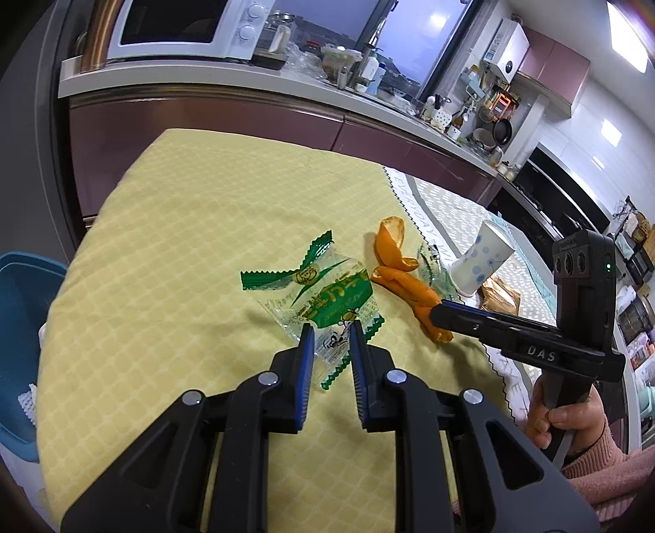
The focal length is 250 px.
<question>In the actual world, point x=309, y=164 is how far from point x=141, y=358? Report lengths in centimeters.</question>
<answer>30.4 centimeters</answer>
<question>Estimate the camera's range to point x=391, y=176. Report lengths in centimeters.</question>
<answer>40.7 centimeters</answer>
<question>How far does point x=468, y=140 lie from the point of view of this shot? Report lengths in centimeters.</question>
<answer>180.0 centimeters</answer>
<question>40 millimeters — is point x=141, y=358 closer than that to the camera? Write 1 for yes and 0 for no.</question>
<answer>0</answer>
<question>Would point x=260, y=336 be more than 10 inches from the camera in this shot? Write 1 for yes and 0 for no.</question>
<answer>0</answer>
